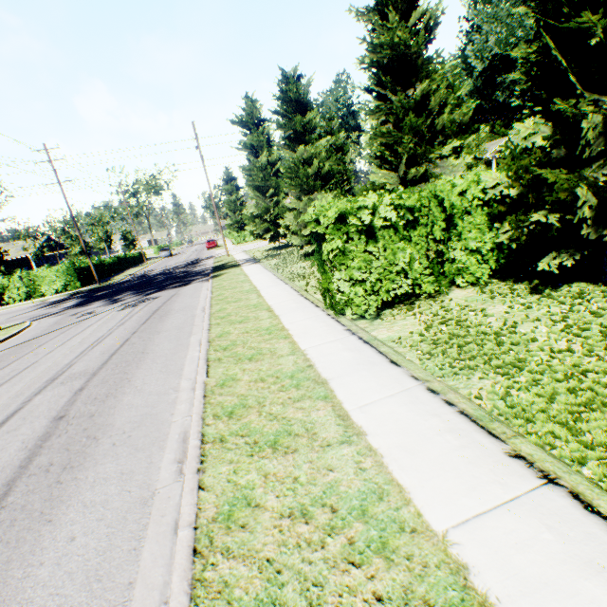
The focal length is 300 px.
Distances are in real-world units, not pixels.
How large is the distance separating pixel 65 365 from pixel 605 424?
36.2 feet

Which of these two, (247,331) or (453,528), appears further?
(247,331)

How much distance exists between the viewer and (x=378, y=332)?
6449 millimetres

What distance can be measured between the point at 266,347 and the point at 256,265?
13.9 meters

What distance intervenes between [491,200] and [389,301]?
10.7 feet

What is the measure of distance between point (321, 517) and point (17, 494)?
13.3 feet

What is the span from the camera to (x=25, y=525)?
11.2 ft

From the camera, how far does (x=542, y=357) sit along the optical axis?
4.50m

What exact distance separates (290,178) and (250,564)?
17545 millimetres

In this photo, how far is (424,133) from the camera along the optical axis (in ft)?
41.3

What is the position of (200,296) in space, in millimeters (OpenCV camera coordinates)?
(-4787, -331, 14117)

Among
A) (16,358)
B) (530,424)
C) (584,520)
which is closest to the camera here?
(584,520)

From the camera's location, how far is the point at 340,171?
111 ft

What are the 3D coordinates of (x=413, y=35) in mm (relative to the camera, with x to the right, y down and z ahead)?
(4182, -10228, 11586)

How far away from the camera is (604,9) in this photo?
4.83 meters

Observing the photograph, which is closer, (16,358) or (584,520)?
(584,520)

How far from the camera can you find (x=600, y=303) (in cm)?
575

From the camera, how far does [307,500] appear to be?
2898mm

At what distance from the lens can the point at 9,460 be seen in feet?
15.3

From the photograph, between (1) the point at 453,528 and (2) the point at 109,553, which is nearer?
(1) the point at 453,528

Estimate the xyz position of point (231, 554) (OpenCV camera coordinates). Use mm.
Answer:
(-604, 2115, 2559)

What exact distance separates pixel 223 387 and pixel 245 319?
12.3 feet

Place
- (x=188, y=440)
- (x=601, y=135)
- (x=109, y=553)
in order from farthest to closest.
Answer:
1. (x=601, y=135)
2. (x=188, y=440)
3. (x=109, y=553)
